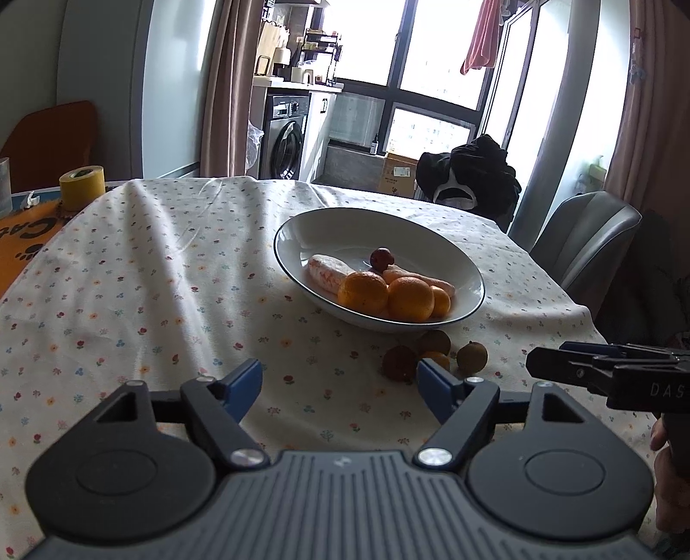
Question: Tell me if point 167,328 is nearer to the camera than 10cm. (yes/no)
Answer: No

Question: What's the distance between point 197,280 and point 167,328? In cm, please. Roughly is fine.
Answer: 7cm

Question: Where along the depth axis is point 197,280, counting from the camera? In cm, please. Roughly is fine.
Answer: 28cm

Question: Range to point 359,79? In cm, please. Roughly is fine.
Answer: 242cm

Question: Please report the distance between the lens and point 398,58. In cm, please. Roughly is fine.
Answer: 219cm

